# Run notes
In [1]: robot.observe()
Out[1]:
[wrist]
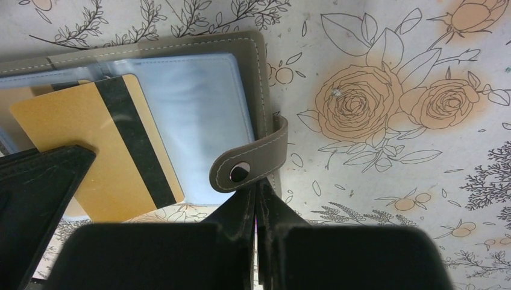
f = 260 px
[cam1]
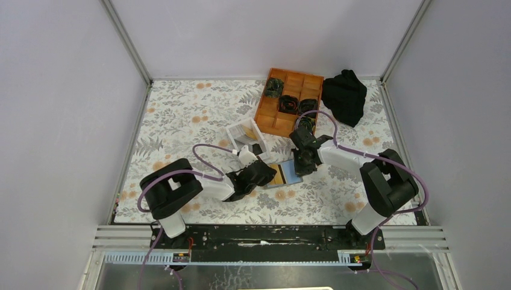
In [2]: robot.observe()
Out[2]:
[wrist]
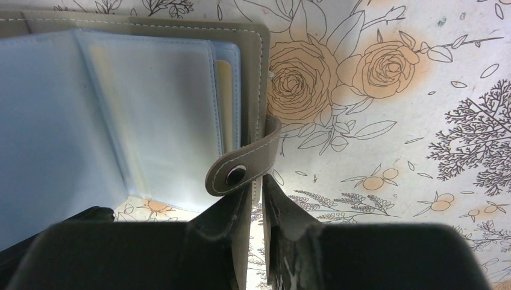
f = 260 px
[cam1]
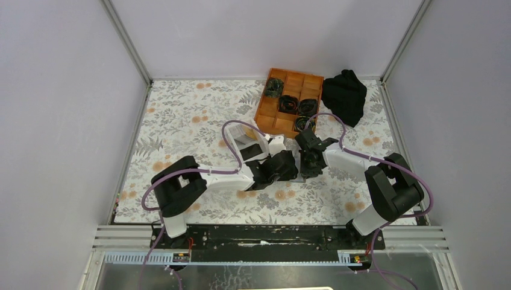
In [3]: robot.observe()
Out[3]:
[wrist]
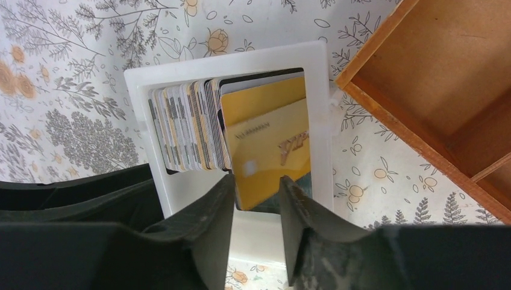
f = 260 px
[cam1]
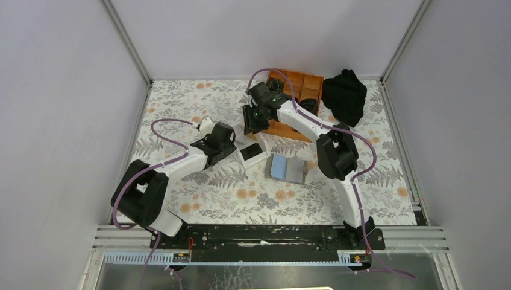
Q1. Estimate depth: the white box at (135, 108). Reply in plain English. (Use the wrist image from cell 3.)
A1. Judging by eye, the white box at (135, 108) is 16.3 cm from the camera.

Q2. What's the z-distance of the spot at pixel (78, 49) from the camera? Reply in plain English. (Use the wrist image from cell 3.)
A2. From where the picture was taken, the spot at pixel (78, 49) is about 27.0 cm away.

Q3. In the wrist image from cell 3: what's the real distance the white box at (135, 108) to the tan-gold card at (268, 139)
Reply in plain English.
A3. The real-world distance between the white box at (135, 108) and the tan-gold card at (268, 139) is approximately 8.6 cm.

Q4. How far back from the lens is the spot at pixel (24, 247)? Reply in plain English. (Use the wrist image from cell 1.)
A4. The range from the camera to the spot at pixel (24, 247) is 12.4 cm.

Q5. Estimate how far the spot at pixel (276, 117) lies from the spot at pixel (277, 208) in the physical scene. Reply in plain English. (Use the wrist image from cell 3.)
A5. A string stretched from the spot at pixel (277, 208) to the spot at pixel (276, 117) would measure 11.4 cm.

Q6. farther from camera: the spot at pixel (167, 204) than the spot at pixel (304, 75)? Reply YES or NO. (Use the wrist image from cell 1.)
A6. YES

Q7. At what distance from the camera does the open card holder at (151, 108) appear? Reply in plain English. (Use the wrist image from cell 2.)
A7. From the lens, the open card holder at (151, 108) is about 11.9 cm away.

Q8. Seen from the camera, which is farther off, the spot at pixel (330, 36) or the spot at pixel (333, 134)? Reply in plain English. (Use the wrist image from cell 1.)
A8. Of the spot at pixel (330, 36) and the spot at pixel (333, 134), the one sitting further away is the spot at pixel (333, 134).

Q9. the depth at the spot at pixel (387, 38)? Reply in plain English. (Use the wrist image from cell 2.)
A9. Relative to the camera, the spot at pixel (387, 38) sits at a depth of 10.9 cm.

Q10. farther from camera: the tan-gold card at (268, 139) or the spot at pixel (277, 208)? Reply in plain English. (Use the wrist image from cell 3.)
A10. Of the tan-gold card at (268, 139) and the spot at pixel (277, 208), the one farther from the camera is the spot at pixel (277, 208).

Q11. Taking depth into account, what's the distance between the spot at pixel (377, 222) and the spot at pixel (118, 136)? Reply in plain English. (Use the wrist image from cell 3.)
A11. Measured in 3D, the distance from the spot at pixel (377, 222) to the spot at pixel (118, 136) is 27.8 cm.

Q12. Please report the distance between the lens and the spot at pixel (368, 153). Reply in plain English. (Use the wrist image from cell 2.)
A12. The spot at pixel (368, 153) lies at roughly 14.1 cm from the camera.

